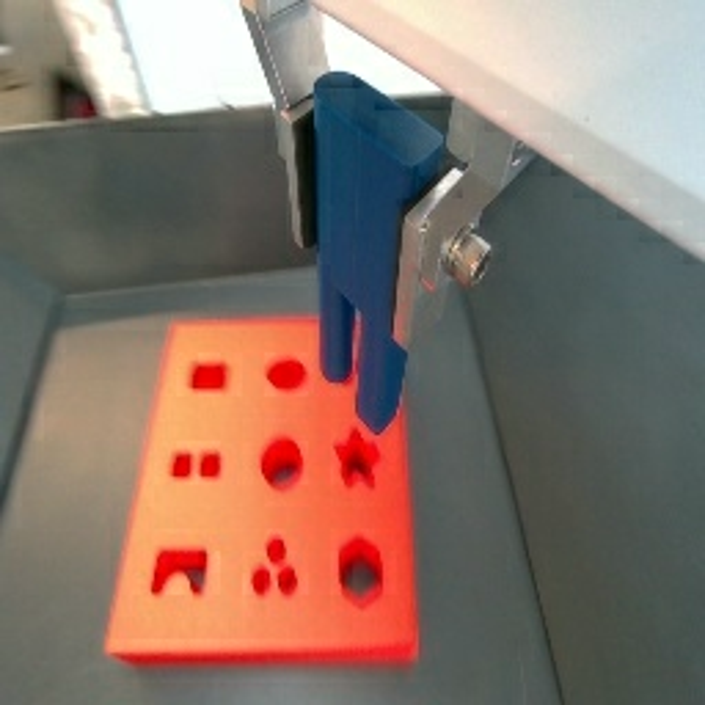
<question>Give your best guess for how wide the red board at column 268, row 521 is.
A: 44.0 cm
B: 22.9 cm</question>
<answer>B</answer>
